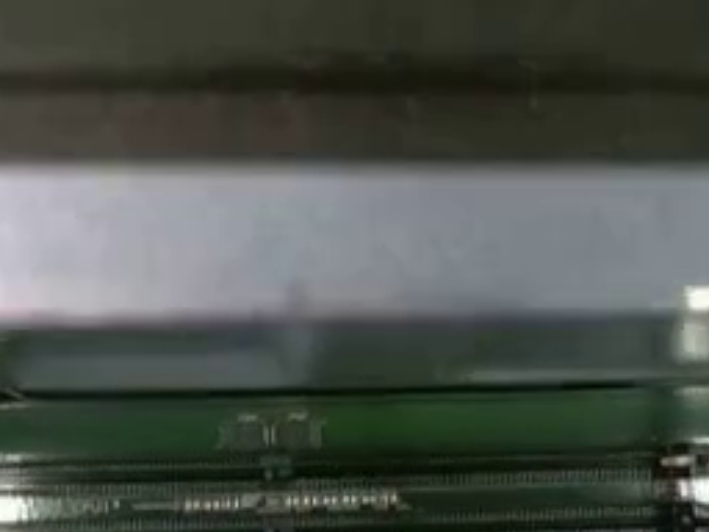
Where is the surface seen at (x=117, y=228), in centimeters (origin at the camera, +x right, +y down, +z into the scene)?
(-1.0, -0.2, 4.7)

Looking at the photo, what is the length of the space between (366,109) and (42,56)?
0.047ft

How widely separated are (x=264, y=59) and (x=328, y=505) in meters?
0.151

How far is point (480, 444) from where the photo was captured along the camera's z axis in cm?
19.4

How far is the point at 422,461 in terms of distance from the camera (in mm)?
193

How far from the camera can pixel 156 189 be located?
4.8 cm

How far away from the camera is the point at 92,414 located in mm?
191

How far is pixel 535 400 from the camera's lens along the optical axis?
19.6cm

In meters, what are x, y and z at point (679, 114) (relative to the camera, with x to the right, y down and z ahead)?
(0.015, -0.007, 0.050)

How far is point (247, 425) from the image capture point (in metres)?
0.192

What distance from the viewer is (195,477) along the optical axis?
0.190 m

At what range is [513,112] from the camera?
0.049m

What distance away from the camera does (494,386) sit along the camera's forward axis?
196 mm

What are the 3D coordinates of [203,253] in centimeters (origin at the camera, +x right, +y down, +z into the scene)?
(-0.6, -0.1, 4.7)

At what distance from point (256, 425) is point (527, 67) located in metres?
0.150

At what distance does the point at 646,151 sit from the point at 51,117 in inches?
1.04
